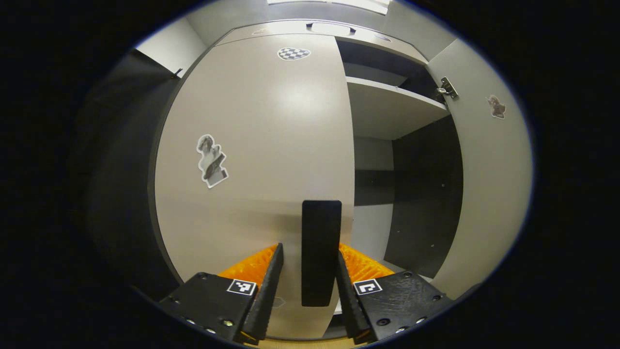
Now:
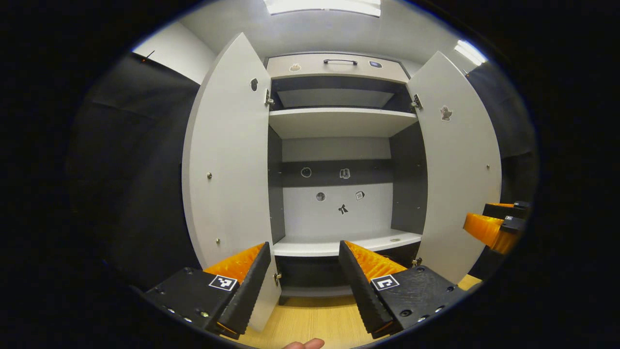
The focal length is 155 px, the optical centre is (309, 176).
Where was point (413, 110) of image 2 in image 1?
[442, 100]
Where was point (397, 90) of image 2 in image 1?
[412, 74]
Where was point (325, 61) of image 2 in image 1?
[312, 24]
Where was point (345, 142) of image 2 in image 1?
hidden
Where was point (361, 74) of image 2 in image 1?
[364, 41]
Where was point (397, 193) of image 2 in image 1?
[398, 219]
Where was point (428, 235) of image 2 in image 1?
[441, 282]
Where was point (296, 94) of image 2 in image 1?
hidden
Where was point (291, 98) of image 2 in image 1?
hidden
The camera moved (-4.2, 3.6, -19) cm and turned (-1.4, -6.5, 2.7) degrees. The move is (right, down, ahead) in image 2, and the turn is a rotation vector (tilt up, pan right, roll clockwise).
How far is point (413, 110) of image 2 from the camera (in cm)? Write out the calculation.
Same point in image 1: (442, 100)
Lens distortion: too large to triangulate
Estimated depth: about 35.1 cm
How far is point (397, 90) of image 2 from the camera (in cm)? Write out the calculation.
Same point in image 1: (412, 74)
Lens distortion: too large to triangulate
Estimated depth: about 38.3 cm
